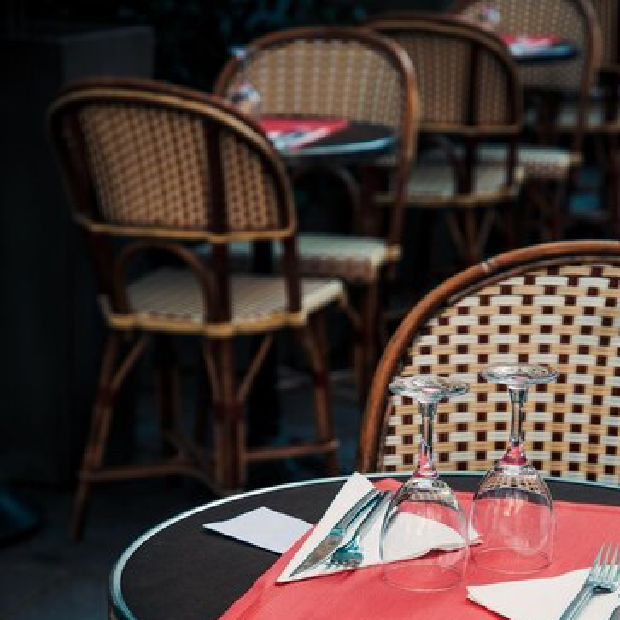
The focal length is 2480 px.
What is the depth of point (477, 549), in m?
2.173
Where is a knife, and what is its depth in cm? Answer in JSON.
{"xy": [617, 619], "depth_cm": 201.6}
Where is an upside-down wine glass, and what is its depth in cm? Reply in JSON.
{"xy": [424, 506], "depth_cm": 209.3}
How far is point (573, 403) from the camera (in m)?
2.640
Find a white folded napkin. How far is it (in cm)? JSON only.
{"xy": [591, 619], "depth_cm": 201.3}
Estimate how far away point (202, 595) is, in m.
2.104
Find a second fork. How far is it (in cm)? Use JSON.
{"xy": [591, 586], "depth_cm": 206.3}
